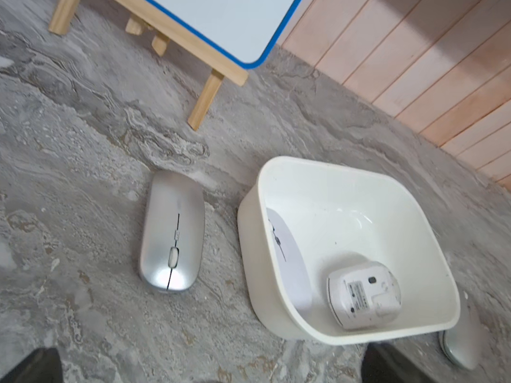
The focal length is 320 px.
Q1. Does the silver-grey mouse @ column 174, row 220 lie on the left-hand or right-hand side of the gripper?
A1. left

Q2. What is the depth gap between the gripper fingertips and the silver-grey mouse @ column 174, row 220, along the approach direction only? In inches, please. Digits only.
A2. 6.8

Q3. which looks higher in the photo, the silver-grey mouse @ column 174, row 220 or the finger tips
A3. the silver-grey mouse @ column 174, row 220

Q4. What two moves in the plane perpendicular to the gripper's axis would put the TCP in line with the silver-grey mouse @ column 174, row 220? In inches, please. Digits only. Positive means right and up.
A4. (-1.3, -2.9)

